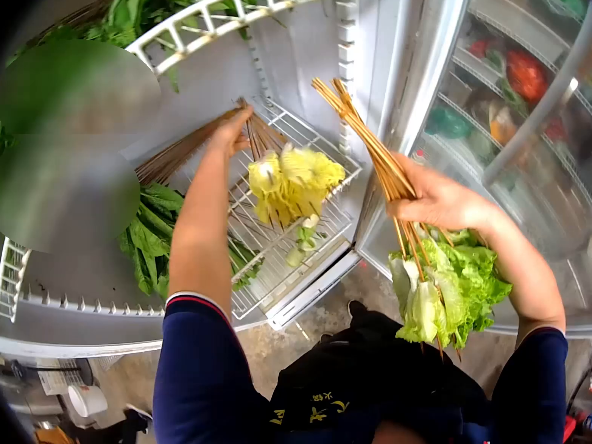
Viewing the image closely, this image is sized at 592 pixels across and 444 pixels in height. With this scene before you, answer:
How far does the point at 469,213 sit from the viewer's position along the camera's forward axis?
18.3 cm

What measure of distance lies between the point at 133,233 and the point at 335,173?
34.6 cm

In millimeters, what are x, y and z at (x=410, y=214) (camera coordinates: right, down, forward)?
(115, -8, 215)

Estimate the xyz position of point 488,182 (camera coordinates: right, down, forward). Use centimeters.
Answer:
(112.9, -24.2, 101.4)

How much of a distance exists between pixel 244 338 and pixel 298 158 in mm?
1317

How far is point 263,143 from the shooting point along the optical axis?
47.8 cm

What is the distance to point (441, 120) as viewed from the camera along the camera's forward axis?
1069mm

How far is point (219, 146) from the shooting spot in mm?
348

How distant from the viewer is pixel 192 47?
0.095 metres

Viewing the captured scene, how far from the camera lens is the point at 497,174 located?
92.6 cm

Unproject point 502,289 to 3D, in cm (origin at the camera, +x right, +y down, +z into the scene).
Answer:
(24.3, 8.1, 18.6)

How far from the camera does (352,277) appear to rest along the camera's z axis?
1.390 m

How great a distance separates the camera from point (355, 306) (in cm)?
129.7

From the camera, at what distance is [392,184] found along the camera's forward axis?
0.248 m
